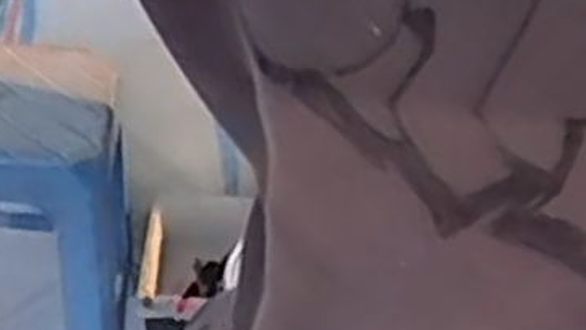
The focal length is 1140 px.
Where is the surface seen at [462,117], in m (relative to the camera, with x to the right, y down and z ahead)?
(0.040, -0.011, 0.276)

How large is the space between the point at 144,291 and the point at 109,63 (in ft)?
1.071

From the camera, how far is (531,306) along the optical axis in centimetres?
30.0

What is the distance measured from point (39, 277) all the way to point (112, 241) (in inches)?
10.97

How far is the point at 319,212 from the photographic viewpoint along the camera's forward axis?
332mm

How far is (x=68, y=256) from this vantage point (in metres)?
1.518

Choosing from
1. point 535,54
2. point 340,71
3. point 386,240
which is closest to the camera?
point 535,54

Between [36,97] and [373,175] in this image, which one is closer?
[373,175]

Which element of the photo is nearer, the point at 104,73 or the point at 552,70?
the point at 552,70

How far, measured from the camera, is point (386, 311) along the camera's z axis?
33.9cm

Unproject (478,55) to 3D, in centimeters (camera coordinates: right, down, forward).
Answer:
(4.2, -2.5, 26.4)

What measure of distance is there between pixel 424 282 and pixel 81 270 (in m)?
1.255

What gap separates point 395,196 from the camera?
30.6 cm

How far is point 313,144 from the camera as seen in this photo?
0.312 metres

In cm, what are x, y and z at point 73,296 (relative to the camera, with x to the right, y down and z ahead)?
(-29.9, 18.0, 153.5)

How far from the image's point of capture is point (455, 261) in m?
0.308

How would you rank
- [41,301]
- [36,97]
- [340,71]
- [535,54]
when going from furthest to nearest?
[41,301] > [36,97] > [340,71] > [535,54]

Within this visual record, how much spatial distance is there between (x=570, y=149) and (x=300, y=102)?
0.073 metres

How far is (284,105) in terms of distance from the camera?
31.3 cm

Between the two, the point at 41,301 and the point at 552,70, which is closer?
the point at 552,70

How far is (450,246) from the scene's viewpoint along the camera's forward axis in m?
0.306

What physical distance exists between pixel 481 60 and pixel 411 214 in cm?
5.7

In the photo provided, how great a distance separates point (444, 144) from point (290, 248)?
0.282ft
